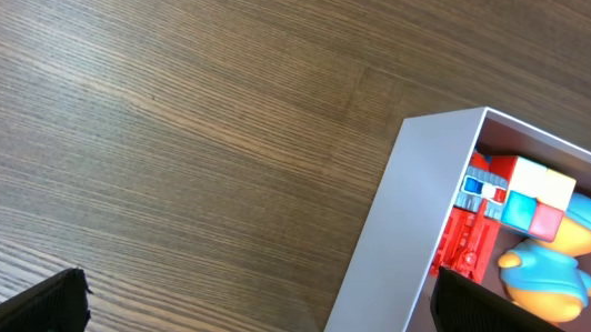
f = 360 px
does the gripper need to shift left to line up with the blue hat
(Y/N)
N
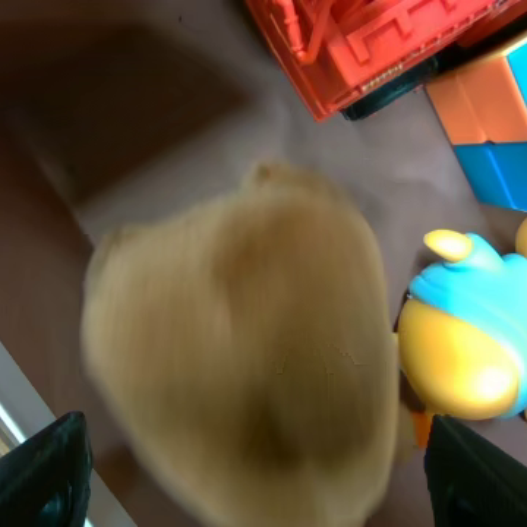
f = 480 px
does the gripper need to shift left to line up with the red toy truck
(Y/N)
N
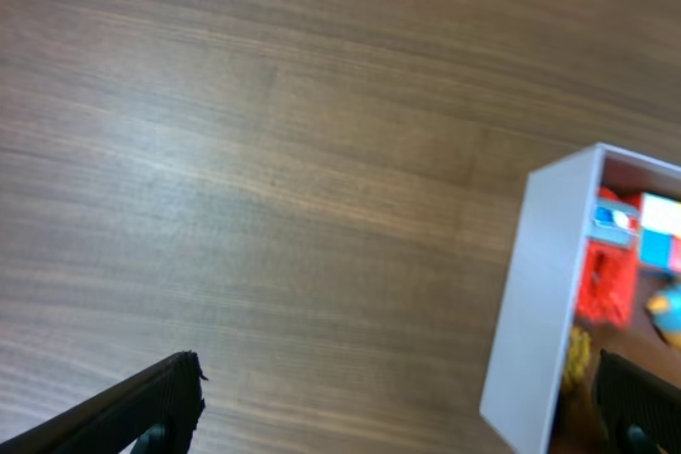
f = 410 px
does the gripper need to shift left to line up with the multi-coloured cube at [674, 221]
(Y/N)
N
